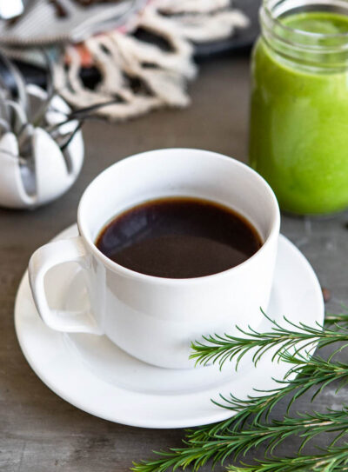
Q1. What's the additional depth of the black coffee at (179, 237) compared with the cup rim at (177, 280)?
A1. Estimated 2.8 inches.

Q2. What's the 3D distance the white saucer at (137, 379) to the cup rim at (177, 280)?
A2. Roughly 2.6 inches.

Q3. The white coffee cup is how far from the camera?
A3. The depth is 17.4 inches.

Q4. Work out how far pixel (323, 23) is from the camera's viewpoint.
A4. Pixel (323, 23) sits about 22.3 inches away.

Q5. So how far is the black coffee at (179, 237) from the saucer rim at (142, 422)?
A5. 4.0 inches

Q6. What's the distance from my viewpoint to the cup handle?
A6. Maybe 18.1 inches.

